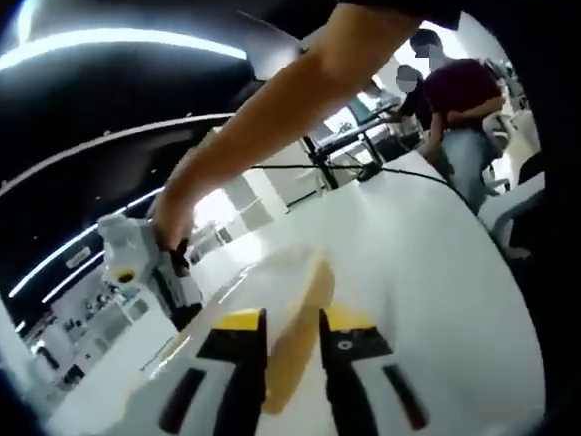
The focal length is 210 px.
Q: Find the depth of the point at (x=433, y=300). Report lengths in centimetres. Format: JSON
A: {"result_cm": 16.0}
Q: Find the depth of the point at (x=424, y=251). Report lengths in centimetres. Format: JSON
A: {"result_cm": 24.5}
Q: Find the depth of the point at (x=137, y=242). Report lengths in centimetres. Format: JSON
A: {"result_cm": 18.5}
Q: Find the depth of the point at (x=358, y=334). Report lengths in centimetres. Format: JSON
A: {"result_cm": 8.1}
